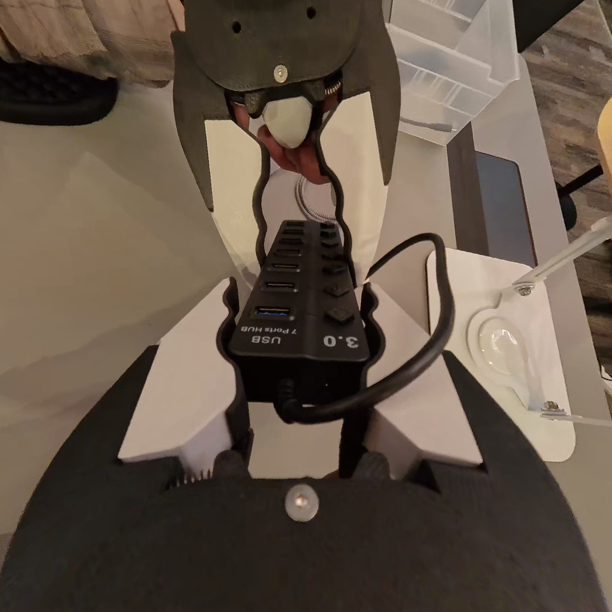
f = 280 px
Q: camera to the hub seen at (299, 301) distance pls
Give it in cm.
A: 11.1 cm.
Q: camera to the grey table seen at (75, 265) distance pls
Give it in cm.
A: 24.5 cm.
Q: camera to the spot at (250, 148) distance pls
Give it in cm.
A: 13.4 cm.
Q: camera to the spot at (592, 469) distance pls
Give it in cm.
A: 30.3 cm.
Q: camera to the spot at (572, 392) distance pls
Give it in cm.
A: 32.7 cm.
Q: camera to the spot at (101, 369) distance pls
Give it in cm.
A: 22.6 cm.
